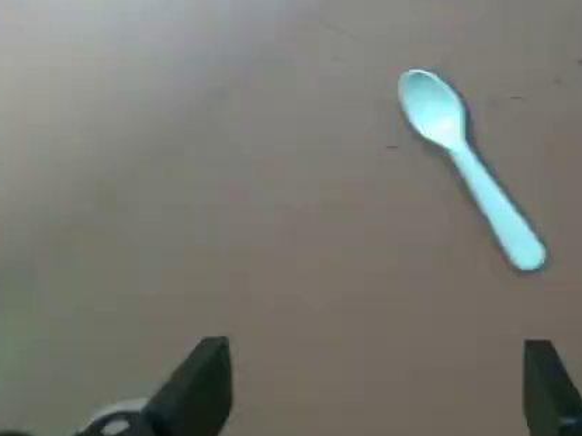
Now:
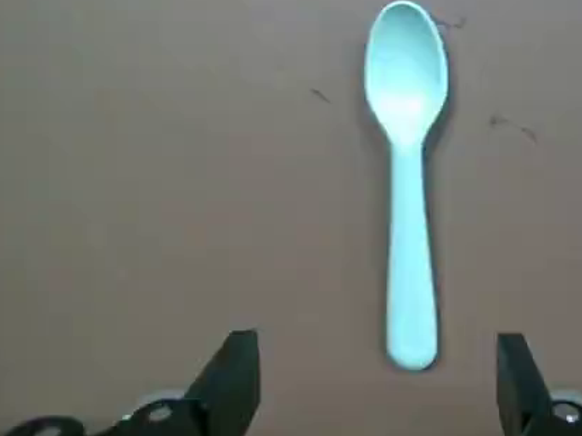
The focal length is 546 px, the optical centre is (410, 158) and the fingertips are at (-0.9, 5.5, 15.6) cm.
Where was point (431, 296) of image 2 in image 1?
[522, 220]
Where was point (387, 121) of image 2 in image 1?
[434, 137]
